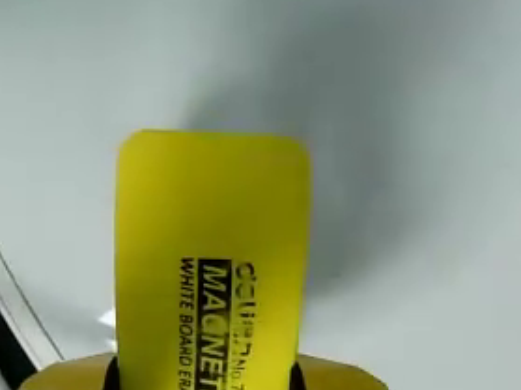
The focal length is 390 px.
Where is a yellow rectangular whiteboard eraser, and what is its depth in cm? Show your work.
Location: (213, 208)
Edge pixels: (116, 313), (299, 313)
Size in the image = 299 - 116 = 183 px
True size ≈ 4.3 cm
Distance from the camera = focal length · true size / size in the image = 390 · 4.3 / 183 = 9.2 cm
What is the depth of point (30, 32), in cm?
17.0
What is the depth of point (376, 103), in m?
0.157
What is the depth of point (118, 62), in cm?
16.6
